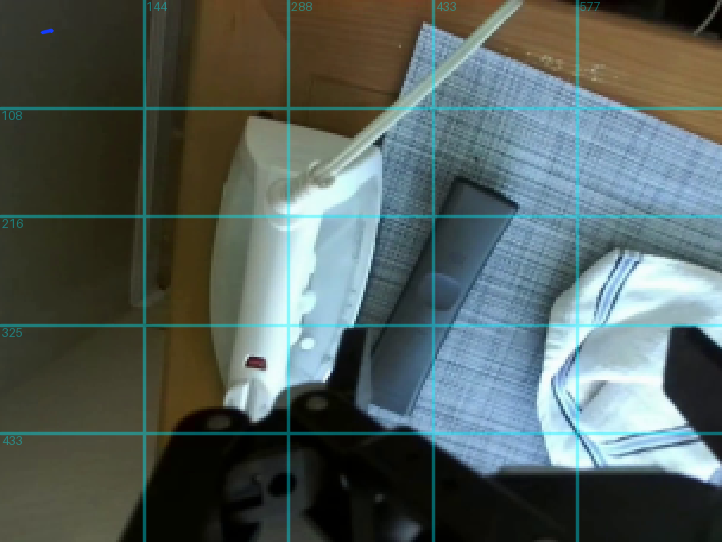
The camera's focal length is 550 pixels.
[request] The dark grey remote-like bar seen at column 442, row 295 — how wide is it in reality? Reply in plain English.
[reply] That'd be about 4.4 centimetres.
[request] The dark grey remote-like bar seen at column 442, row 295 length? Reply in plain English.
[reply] It's about 19.0 centimetres long.
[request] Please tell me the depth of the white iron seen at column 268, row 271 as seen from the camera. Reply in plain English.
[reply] Depth: 30.1 centimetres.
